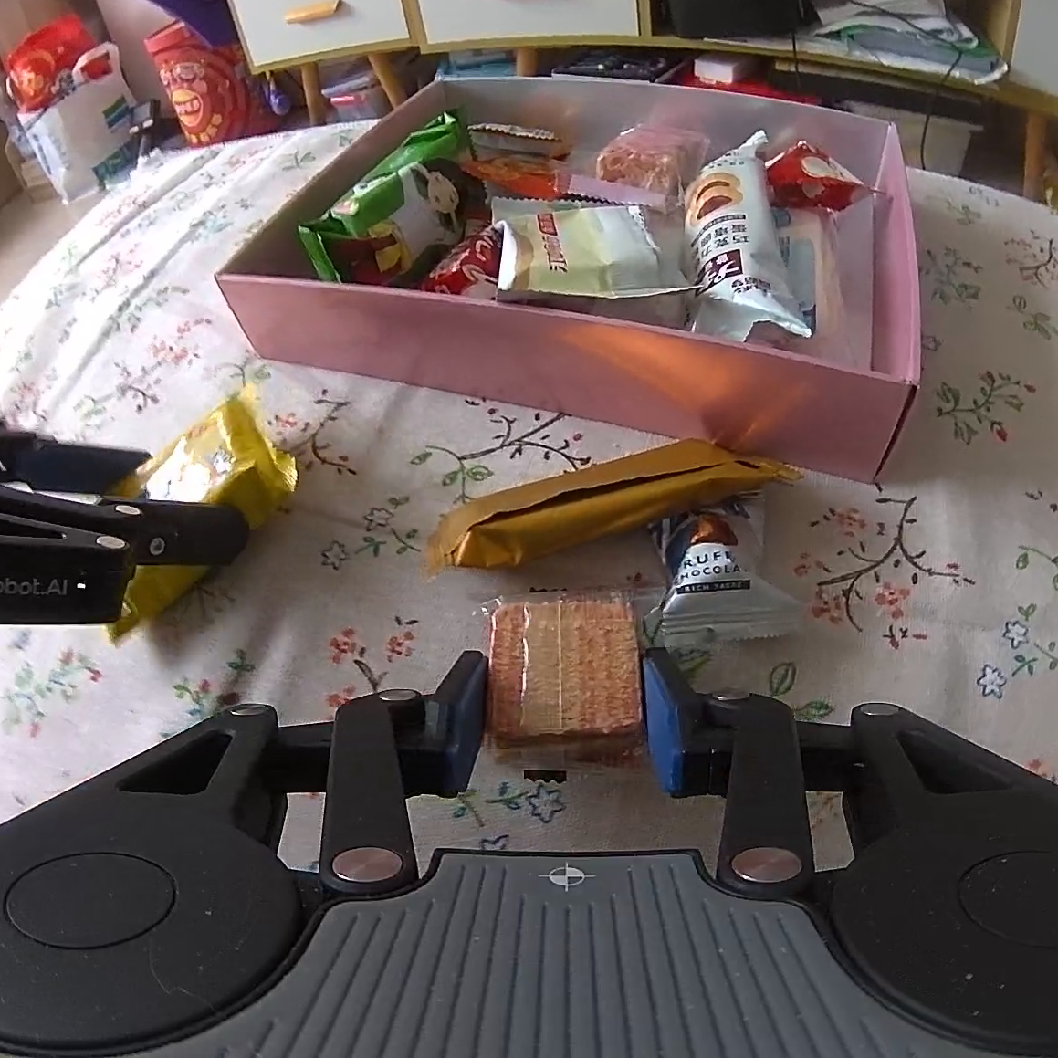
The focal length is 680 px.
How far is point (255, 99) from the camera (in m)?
1.172
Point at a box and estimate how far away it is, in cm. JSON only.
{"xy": [783, 404], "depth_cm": 19.3}
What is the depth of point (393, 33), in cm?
92.7
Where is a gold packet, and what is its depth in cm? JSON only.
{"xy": [519, 524], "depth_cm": 18.0}
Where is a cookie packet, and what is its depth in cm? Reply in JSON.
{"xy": [712, 549], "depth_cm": 17.5}
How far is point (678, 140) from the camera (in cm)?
28.0
